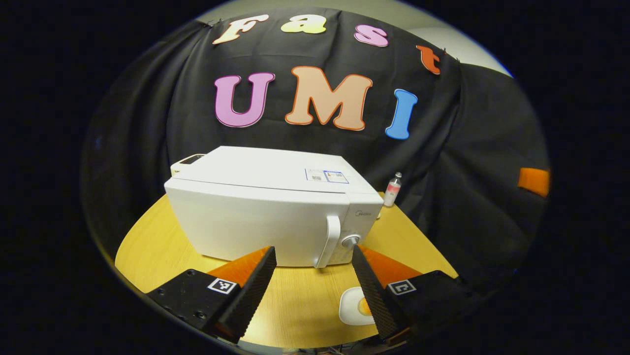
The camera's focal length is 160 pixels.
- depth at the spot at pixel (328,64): 50.1 cm
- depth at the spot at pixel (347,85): 53.1 cm
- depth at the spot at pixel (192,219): 21.6 cm
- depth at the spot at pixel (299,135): 63.8 cm
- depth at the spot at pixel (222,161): 30.2 cm
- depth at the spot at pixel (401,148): 66.9 cm
